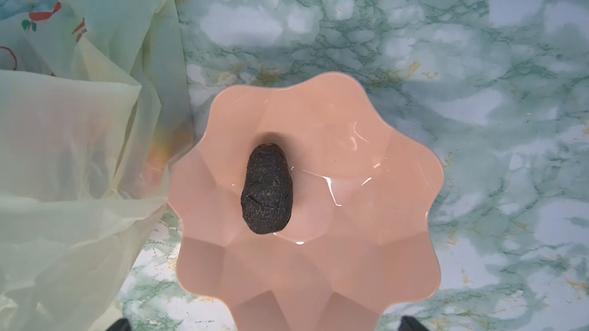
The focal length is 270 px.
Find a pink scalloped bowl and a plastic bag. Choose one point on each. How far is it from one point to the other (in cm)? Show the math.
Pink scalloped bowl: pixel (313, 279), depth ≈ 29.7 cm
Plastic bag: pixel (42, 148), depth ≈ 15.1 cm
Offset in the image plane ≈ 21.5 cm
Depth offset = 29.7 - 15.1 = 14.6 cm
Total distance = sqrt(offset in the image plane^2 + depth offset^2) = sqrt(21.5^2 + 14.6^2) = 26.0 cm
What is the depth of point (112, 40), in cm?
21.8
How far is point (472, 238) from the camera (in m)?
0.28
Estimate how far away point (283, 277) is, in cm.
30.4
